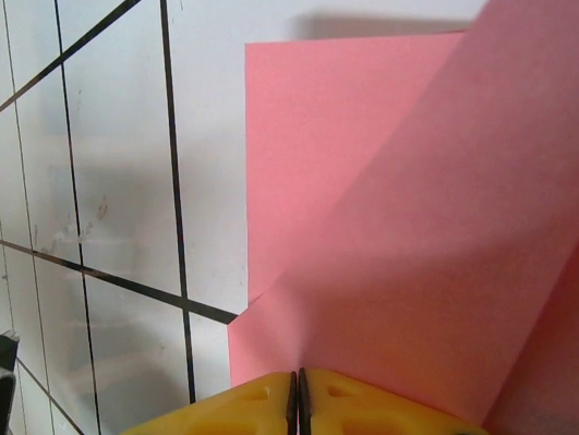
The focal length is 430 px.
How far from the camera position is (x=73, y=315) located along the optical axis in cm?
22.9

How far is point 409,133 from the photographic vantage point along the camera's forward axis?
0.238 ft

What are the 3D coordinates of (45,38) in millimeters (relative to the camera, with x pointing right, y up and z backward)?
(-123, 90, -219)

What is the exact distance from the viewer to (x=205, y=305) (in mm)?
129

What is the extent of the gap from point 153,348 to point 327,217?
105 millimetres

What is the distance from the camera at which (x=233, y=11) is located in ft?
0.351

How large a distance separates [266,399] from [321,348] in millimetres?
20

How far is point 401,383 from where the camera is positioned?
0.076 metres

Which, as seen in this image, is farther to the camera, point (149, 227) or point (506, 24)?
point (149, 227)

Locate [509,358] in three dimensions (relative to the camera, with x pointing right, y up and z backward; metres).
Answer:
(0.033, -0.021, -0.063)

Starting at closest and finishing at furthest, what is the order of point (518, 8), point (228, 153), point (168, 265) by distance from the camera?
1. point (518, 8)
2. point (228, 153)
3. point (168, 265)

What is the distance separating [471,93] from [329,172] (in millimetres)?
30

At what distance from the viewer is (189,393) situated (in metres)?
0.142

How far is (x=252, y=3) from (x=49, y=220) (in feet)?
0.651

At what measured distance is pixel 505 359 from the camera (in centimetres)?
6.3

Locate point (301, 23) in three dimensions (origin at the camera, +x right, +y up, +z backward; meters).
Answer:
(0.003, 0.040, -0.091)

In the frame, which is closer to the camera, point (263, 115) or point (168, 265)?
point (263, 115)

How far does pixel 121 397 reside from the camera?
0.620ft

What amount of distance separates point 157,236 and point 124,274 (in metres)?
0.037

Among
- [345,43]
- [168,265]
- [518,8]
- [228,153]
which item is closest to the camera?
[518,8]

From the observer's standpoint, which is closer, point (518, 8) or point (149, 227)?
point (518, 8)

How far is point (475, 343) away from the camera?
0.066m

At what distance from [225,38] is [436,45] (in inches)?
2.35
